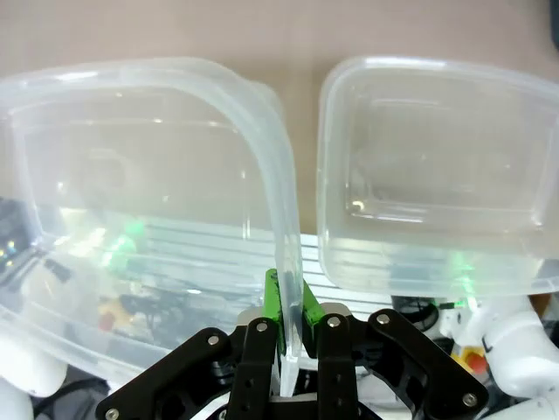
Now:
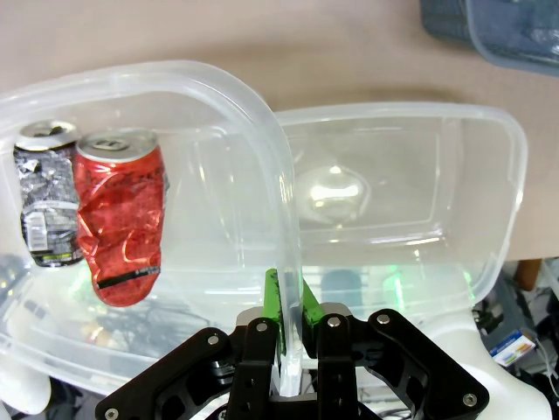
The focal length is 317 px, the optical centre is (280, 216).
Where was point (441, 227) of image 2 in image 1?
[540, 217]
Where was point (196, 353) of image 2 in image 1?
on the gripper
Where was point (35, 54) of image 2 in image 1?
out of view
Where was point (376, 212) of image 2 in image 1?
[500, 193]
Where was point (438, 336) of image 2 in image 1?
[511, 331]
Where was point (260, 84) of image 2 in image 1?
[430, 48]
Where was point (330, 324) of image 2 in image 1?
on the gripper
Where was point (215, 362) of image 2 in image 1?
on the gripper
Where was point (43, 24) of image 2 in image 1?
out of view
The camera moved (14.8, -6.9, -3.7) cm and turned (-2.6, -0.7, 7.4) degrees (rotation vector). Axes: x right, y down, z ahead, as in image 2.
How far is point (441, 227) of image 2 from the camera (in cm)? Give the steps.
Match in image 1: (540, 217)
Lens distortion: too large to triangulate
Depth by eye ≈ 34.8 cm
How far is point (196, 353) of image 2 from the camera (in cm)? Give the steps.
Match in image 1: it moves with the camera, so can't triangulate
Depth by eye ≈ 9.4 cm
